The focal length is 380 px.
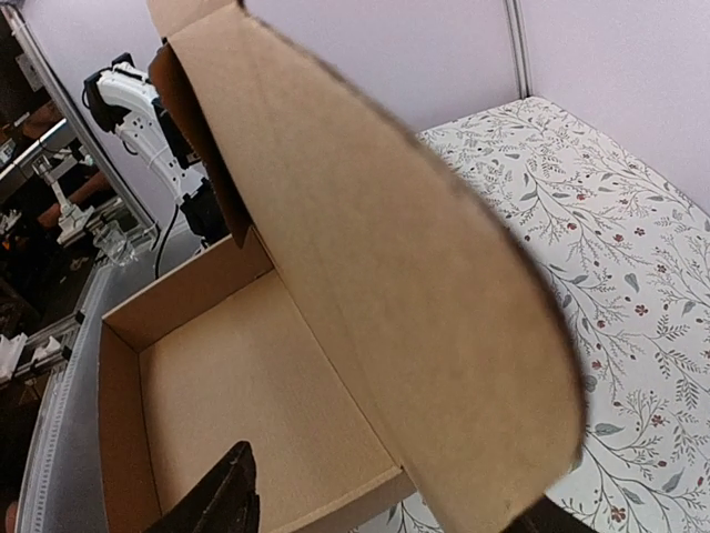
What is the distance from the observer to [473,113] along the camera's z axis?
34.41 inches

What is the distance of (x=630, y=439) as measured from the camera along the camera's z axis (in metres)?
0.28

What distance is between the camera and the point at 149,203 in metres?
0.86

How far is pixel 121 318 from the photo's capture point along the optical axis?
31.8cm

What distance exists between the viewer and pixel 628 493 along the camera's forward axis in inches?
9.83

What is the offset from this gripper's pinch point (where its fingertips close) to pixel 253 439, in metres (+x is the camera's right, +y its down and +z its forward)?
(-0.078, 0.078, 0.162)

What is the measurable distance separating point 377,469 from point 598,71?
738mm

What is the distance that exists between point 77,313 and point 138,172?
38.2 centimetres

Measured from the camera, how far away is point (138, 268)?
0.83 metres

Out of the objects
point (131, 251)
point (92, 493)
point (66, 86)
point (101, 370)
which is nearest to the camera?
point (101, 370)

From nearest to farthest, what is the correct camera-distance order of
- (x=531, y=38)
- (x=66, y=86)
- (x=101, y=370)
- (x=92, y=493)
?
(x=101, y=370), (x=92, y=493), (x=66, y=86), (x=531, y=38)

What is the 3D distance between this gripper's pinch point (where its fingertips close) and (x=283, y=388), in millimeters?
201

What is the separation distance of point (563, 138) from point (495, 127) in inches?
6.14

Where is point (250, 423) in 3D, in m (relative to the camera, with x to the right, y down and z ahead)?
(-0.082, 0.122, 0.266)

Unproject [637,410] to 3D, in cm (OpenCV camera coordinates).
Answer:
(29.3, 15.2, 30.0)

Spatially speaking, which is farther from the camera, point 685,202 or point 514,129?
point 514,129

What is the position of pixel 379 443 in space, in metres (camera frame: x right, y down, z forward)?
(0.015, 0.116, 0.227)

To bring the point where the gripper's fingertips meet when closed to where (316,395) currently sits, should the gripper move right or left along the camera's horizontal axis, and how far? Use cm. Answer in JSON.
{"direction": "left", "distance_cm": 3.1}

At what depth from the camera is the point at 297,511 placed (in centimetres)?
20.8

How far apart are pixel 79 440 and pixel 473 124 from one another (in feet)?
3.37

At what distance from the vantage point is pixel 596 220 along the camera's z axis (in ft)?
1.60

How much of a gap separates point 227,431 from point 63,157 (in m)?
0.94

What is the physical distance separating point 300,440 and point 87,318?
0.82 m

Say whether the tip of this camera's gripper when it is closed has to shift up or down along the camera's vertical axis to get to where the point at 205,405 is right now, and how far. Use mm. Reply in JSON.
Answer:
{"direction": "down", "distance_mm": 66}

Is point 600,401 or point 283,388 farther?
point 600,401

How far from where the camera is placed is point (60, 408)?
1.899 ft

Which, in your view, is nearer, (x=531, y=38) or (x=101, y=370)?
(x=101, y=370)
